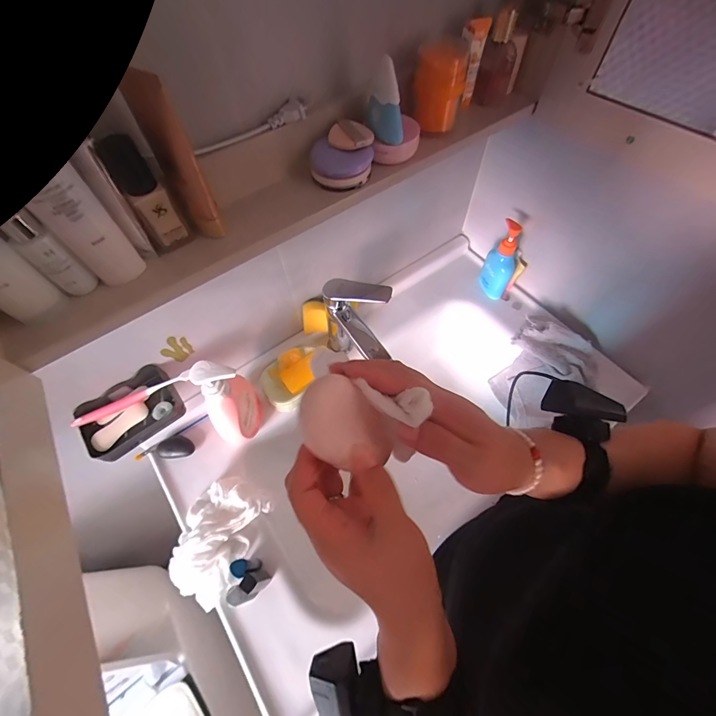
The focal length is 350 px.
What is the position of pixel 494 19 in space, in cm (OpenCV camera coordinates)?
(16.7, -41.5, 42.5)

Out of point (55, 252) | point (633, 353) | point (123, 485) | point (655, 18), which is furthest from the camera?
point (123, 485)

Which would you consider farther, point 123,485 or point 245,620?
point 123,485

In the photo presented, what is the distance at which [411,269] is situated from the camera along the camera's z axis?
81.3cm

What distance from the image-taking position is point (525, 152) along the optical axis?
58.2 cm

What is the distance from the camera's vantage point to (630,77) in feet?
1.334

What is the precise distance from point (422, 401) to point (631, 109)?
486 mm

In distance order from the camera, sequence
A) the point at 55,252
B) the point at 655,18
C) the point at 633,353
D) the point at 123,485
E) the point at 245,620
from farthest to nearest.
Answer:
1. the point at 123,485
2. the point at 633,353
3. the point at 245,620
4. the point at 655,18
5. the point at 55,252

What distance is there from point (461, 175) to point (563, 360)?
0.415m

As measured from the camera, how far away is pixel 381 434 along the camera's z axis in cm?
26.3

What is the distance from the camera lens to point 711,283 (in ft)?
1.655

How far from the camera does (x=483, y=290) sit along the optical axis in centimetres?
79.8

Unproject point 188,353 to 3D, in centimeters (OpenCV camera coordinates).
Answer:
(-27.2, -0.7, 55.6)

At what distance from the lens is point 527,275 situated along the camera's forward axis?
741 millimetres

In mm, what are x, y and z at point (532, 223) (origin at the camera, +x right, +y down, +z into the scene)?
(338, -262, 672)

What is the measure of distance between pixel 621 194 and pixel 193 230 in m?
0.579

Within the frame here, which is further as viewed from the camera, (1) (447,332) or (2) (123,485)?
(2) (123,485)

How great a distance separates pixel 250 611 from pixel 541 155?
832mm

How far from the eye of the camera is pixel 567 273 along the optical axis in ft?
2.169

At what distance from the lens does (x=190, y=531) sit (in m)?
0.551

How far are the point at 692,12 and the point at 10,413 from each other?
729 mm

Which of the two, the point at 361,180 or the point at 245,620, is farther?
the point at 245,620

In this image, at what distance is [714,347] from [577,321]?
0.202 m
